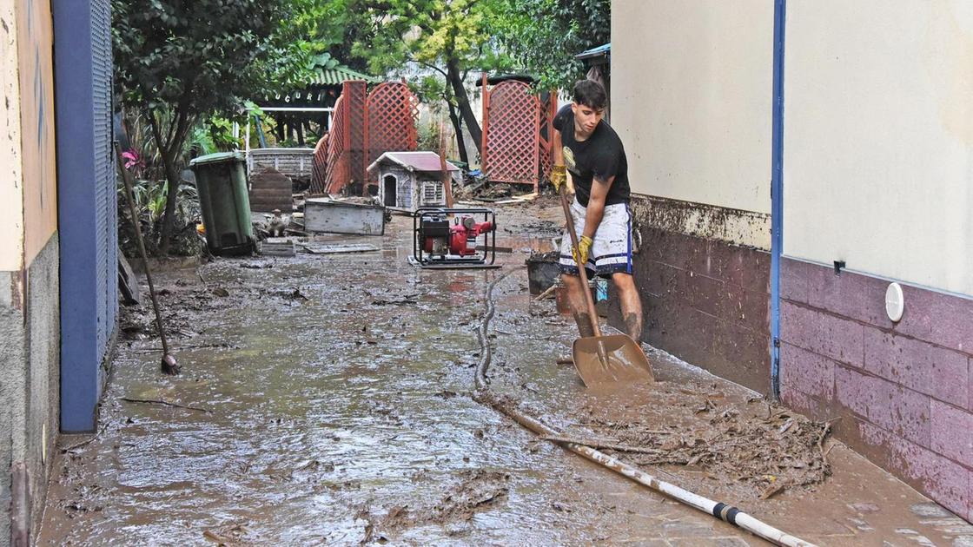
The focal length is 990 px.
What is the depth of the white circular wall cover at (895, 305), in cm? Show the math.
Opposite edges: (894, 282), (894, 322)
Real size ~ 17.2 cm
Apparent size = 322 - 282 = 40 px
Distance from the camera = focal length * real size / apparent size = 990 * 17.2 / 40 = 425.7 cm
